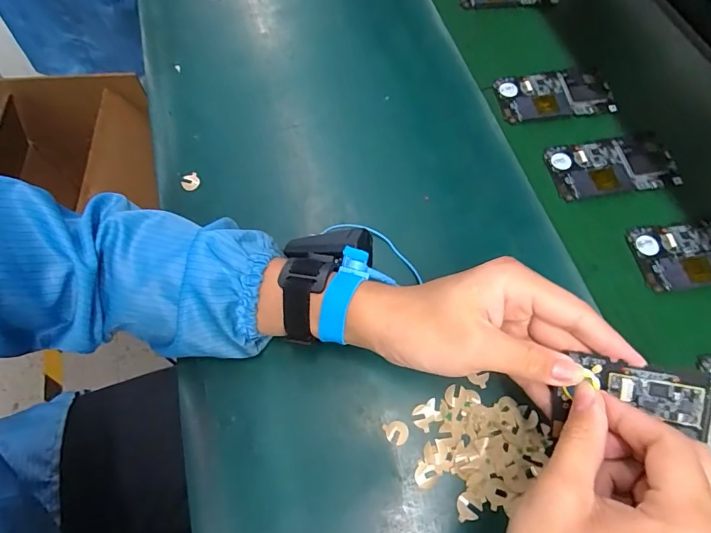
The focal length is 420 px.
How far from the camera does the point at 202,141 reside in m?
0.457

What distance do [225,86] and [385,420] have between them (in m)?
0.406

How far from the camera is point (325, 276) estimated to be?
30.0cm

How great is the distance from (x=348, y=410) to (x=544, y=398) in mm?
147

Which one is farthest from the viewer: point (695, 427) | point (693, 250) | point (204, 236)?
point (693, 250)

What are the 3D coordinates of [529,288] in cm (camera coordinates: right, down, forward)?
(10.1, 1.3, 24.4)

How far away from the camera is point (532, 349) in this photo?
0.247 m

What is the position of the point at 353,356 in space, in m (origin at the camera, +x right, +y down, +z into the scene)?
(-0.002, 0.076, 0.354)

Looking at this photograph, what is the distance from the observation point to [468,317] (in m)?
0.248

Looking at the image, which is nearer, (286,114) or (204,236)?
(204,236)

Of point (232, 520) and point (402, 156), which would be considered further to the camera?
point (402, 156)

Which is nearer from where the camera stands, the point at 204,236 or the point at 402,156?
the point at 204,236

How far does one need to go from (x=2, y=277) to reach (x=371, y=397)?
265 mm

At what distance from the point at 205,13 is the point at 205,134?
0.188m

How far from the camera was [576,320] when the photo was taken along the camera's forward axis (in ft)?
0.798

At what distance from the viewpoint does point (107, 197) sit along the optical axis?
351 mm

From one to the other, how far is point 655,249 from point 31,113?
111.4cm

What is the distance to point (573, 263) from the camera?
367mm

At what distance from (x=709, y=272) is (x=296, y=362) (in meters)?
0.368

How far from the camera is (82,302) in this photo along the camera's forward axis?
320 mm

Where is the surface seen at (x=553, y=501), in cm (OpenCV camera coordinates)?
(9.6, 11.5, 20.5)

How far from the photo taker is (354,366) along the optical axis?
35.0 centimetres

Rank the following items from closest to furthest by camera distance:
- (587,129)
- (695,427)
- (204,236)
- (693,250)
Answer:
(695,427) < (204,236) < (693,250) < (587,129)
